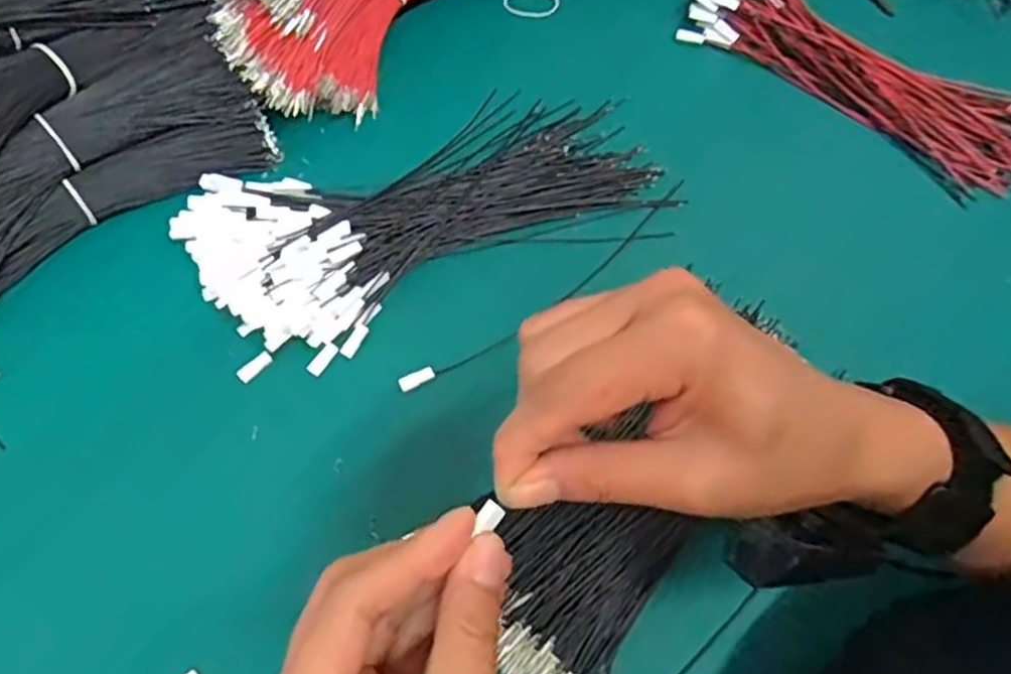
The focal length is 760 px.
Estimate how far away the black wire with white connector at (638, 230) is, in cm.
44.8
